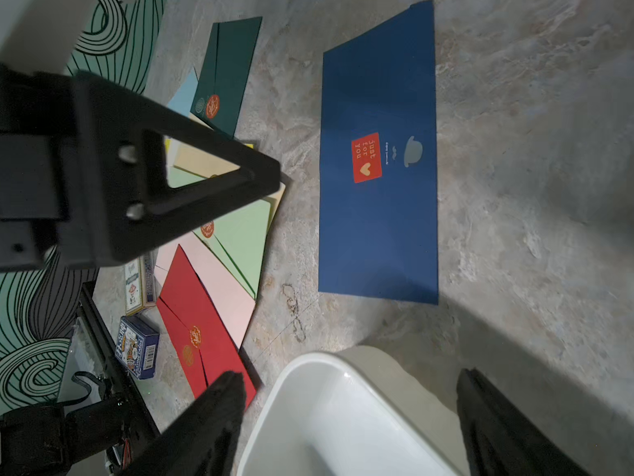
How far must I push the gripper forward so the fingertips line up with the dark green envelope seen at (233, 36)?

13.6 inches

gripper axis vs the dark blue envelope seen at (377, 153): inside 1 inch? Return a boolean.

false

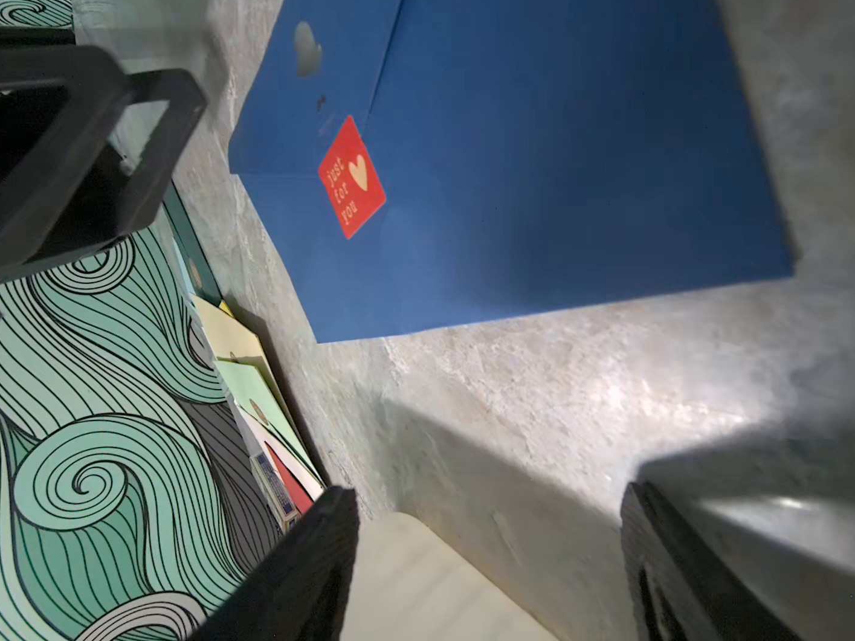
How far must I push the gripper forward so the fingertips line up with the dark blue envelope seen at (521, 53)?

0.9 inches

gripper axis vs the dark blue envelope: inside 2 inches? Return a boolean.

false

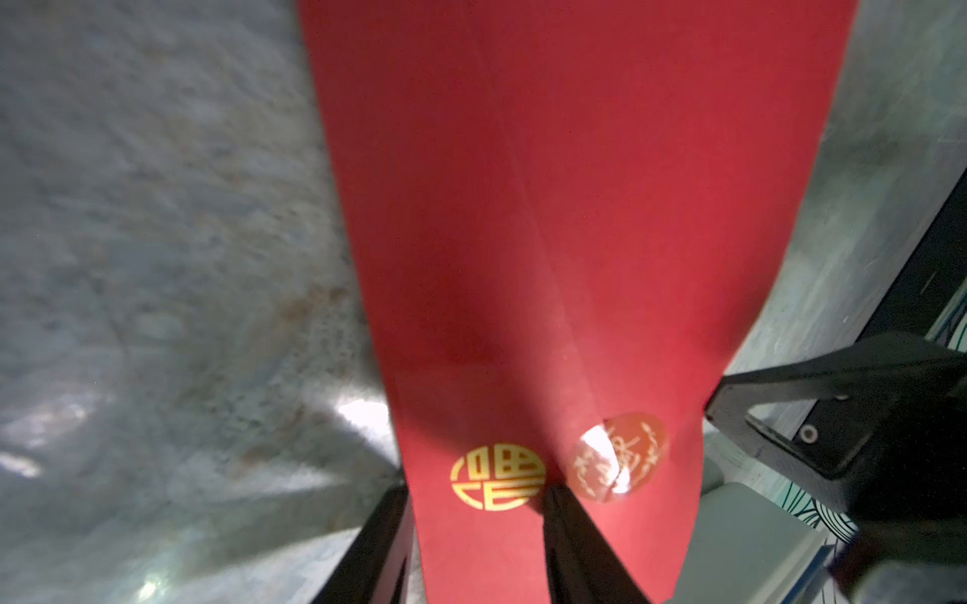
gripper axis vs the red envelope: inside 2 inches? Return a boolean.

false

